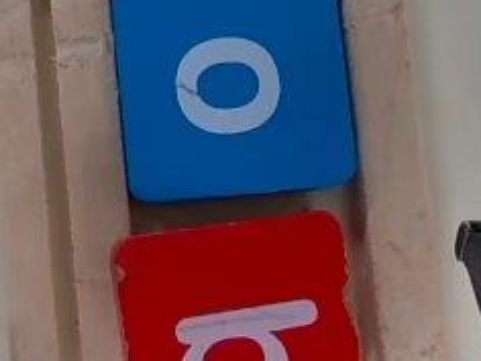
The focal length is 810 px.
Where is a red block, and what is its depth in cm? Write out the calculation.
Position in the image: (237, 327)
Edges: (128, 358), (354, 326)
Size in pixels = sqrt((354 - 128)^2 + (358 - 326)^2) = 228 px
True size ≈ 3.2 cm
Depth = focal length * true size / size in pixels = 810 * 3.2 / 228 = 11.4 cm
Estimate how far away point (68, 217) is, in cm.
12.4
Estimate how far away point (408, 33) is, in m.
0.131
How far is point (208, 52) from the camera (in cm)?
11.9
